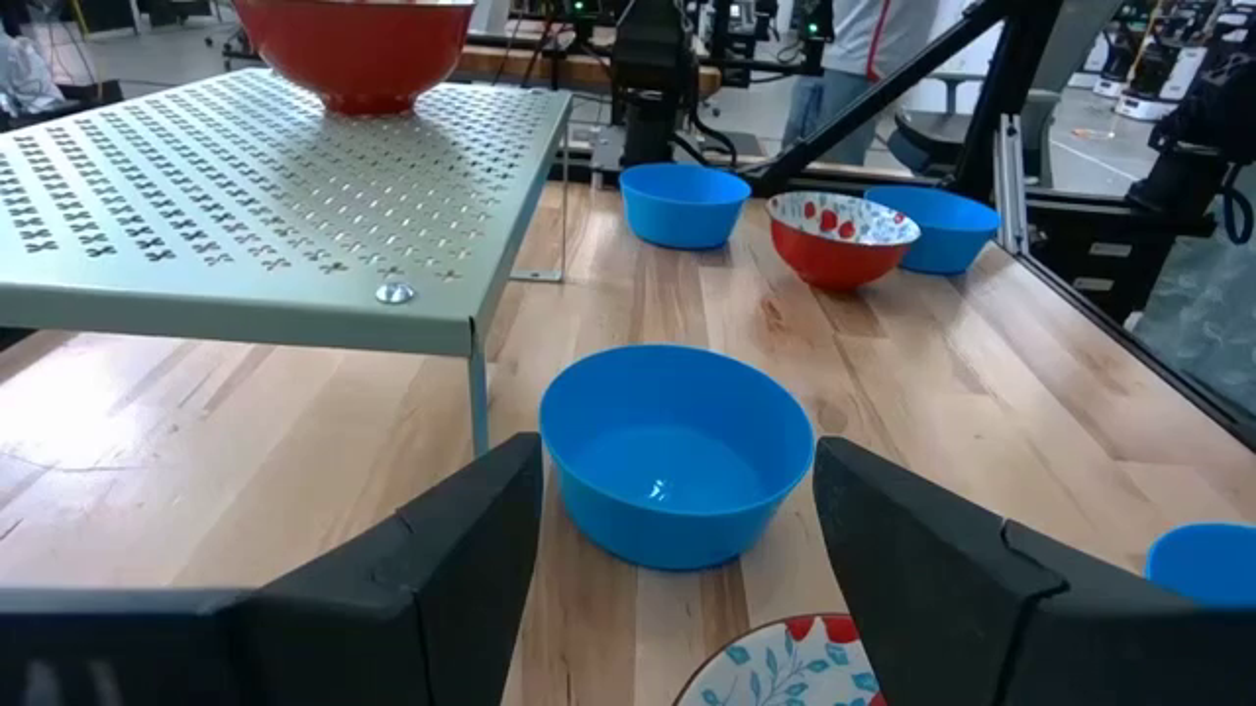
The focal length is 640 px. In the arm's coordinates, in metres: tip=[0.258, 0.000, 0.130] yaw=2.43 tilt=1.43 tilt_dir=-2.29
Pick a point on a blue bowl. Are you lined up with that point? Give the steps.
Blue bowl: pixel (678, 452)
Where the gripper would land if lowered vertically: below the image
Offset right in the image ≈ 0.023 m
Offset up in the image ≈ 0.181 m
Image right, in the arm's axes = (cos(yaw), sin(yaw)) = (cos(2.43), sin(2.43)) = (-0.757, 0.653)
Image up, in the arm's axes = (-sin(yaw), cos(yaw)) = (-0.653, -0.757)
Move = offset right · image right + offset up · image up = 0.023 · (-0.757, 0.653) + 0.181 · (-0.653, -0.757) = (-0.136, -0.122) m
Goal = tip + move = (0.258, 0.000) + (-0.136, -0.122) = (0.122, -0.122) m
Distance to move = √((-0.136)² + (-0.122)²) = 0.183 m
Lined up (within 0.02 m)? 0.183 ≥ 0.02, so no
